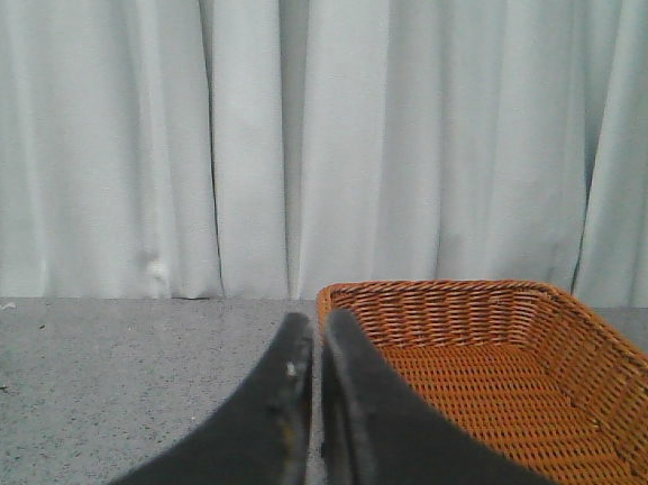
Measured from the camera, the spot at pixel (10, 130) is 0.622 metres away.
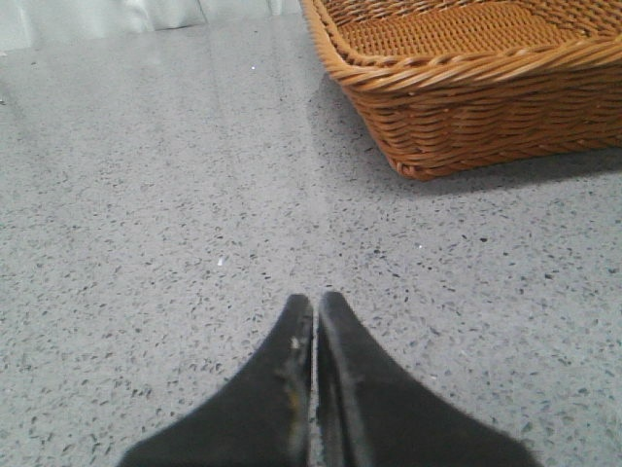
Measured from the camera, the spot at pixel (488, 38) is 0.385 metres away.
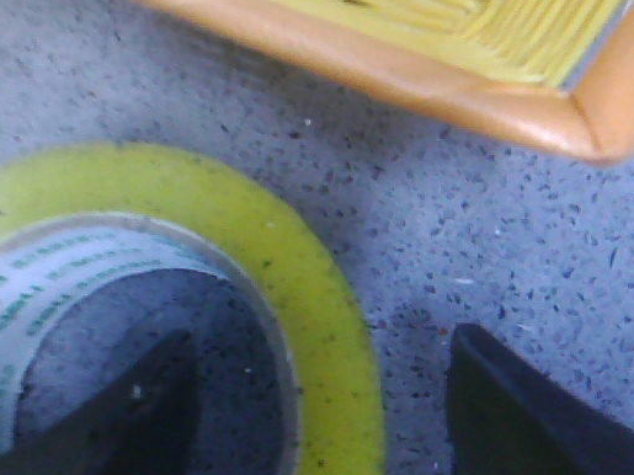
Measured from the camera, the spot at pixel (382, 55) is 0.106 metres away.
